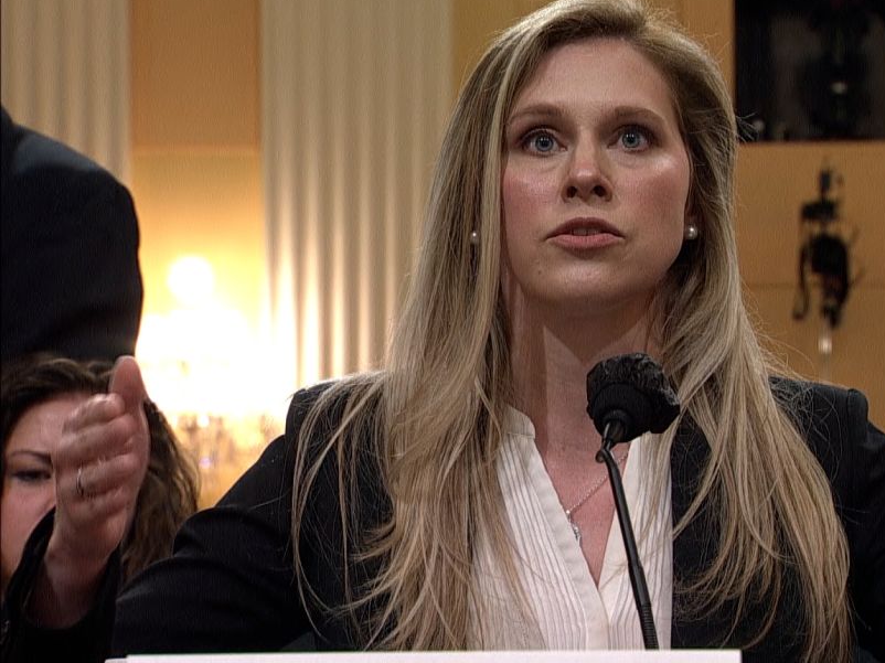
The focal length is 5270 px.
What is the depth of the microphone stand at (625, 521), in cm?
320.9
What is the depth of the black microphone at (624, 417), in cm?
327.4
